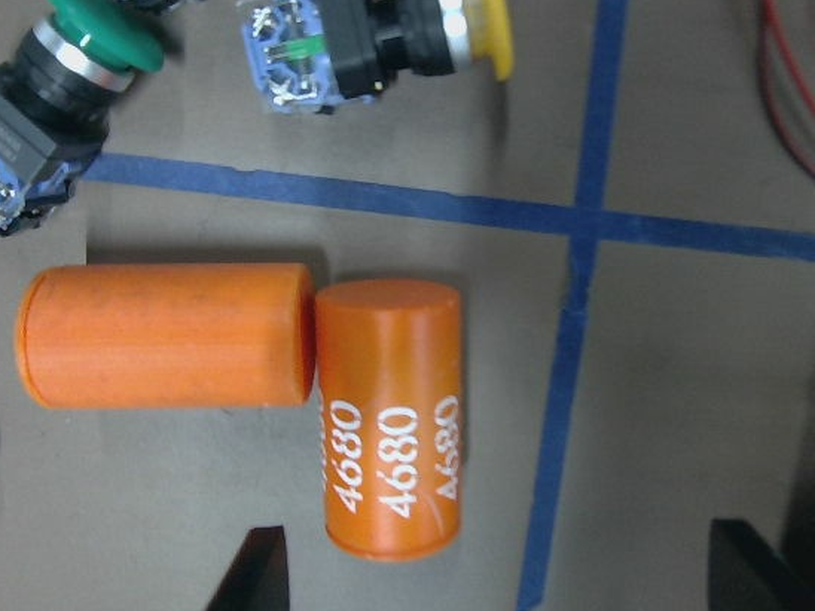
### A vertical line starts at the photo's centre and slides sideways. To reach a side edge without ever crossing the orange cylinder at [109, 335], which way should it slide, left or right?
right

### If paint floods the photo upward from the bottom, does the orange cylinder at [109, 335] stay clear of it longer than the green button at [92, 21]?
no

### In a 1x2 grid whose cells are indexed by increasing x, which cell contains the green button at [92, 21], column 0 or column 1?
column 0

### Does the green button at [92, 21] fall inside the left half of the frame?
yes

